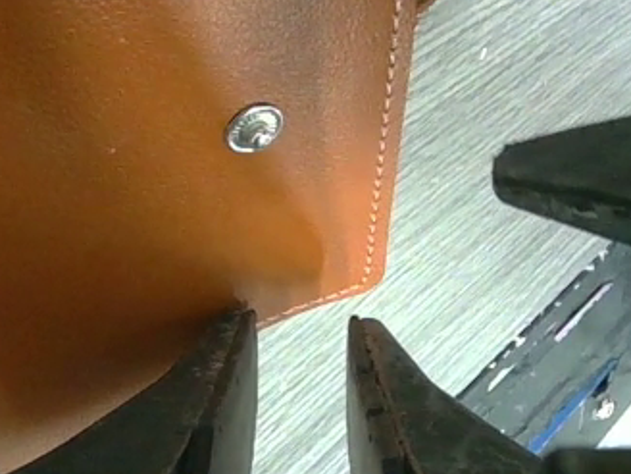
Question: Camera-to-pixel (295, 453) range?
Options: 205 mm | 319 mm | 132 mm | 85 mm
Answer: 205 mm

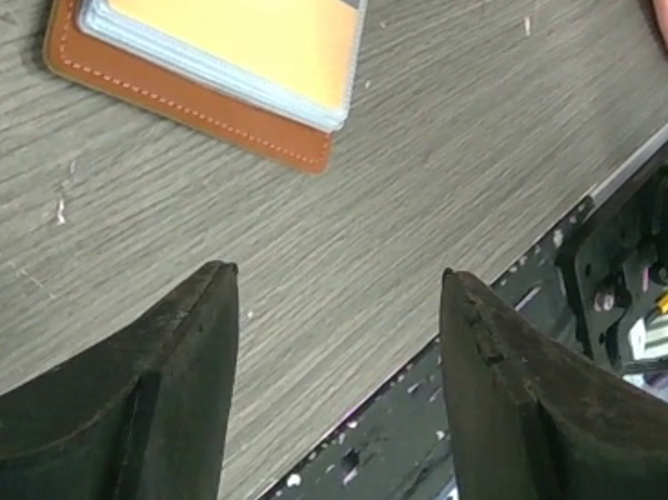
Question: Camera-to-pixel (354, 255) range?
Options: 766 mm | 283 mm | 466 mm | 1259 mm
Answer: 283 mm

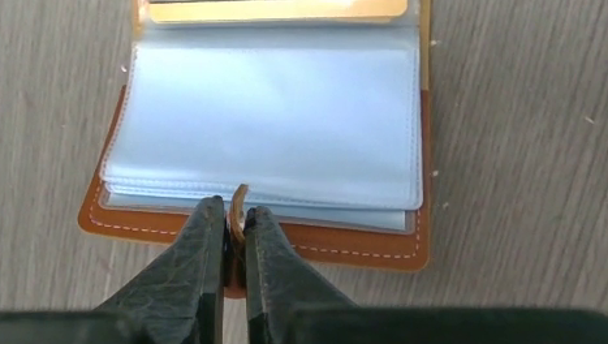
Question: Camera-to-pixel (458, 283) range?
Options: 209 mm | 132 mm
Answer: 209 mm

